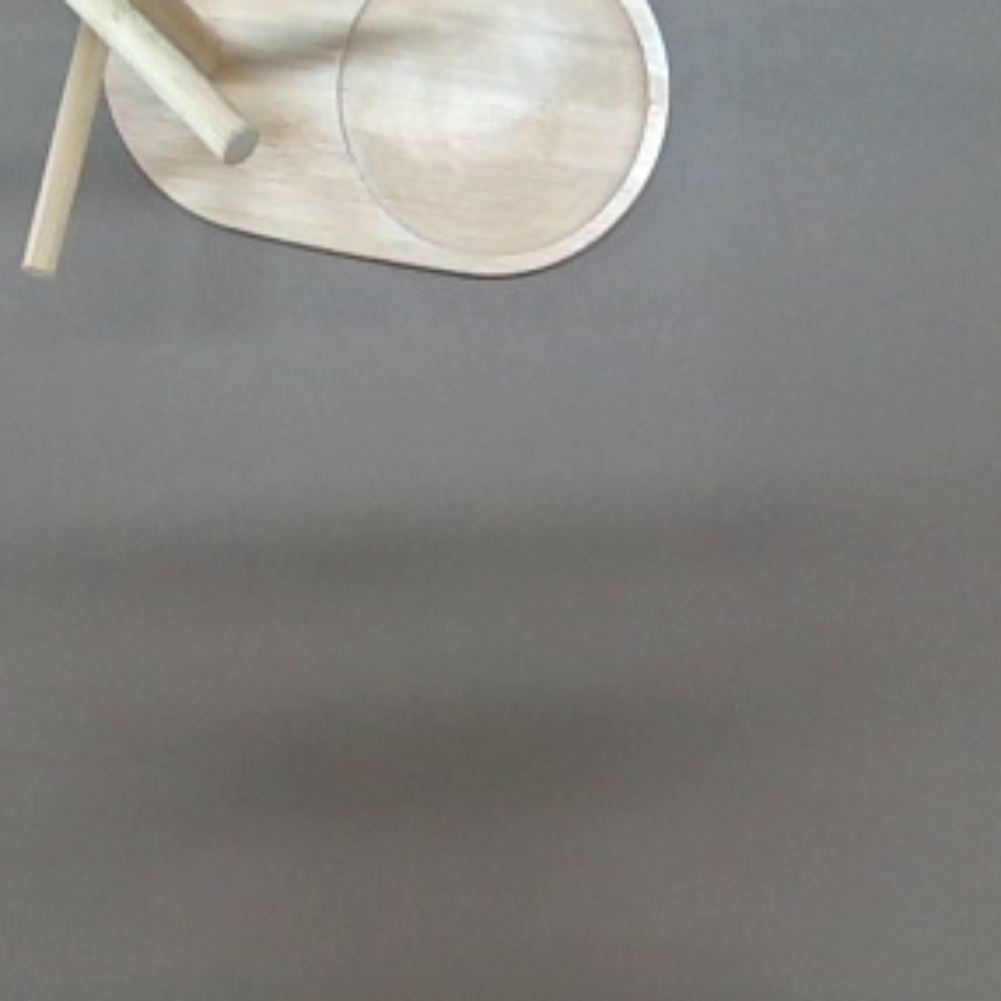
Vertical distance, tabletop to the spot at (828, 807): 0.0 cm.
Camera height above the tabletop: 54.9 cm.
